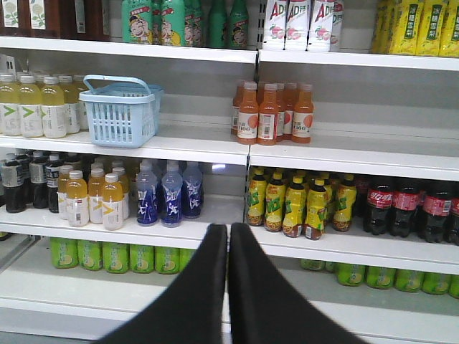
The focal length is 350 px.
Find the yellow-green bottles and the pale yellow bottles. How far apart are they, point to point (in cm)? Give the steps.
Yellow-green bottles: pixel (294, 204), depth: about 114.7 cm
Pale yellow bottles: pixel (33, 104), depth: about 107.2 cm
Offset across the image: about 85.4 cm
Depth offset = 114.7 - 107.2 = 7.5 cm
Distance = sqrt(offset across the image^2 + depth offset^2) = sqrt(85.4^2 + 7.5^2) = 85.7 cm
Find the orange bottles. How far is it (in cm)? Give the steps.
Location: (269, 111)
Edge pixels: (266, 145), (270, 83)
Span in the image = sqrt((270 - 266)^2 + (145 - 83)^2) = 62 px
Real span: about 19.6 cm
Distance = focal length * real span / span in the image = 350 * 19.6 / 62 = 110.6 cm
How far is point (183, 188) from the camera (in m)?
1.246
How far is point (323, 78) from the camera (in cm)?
130.4
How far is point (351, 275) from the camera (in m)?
1.333
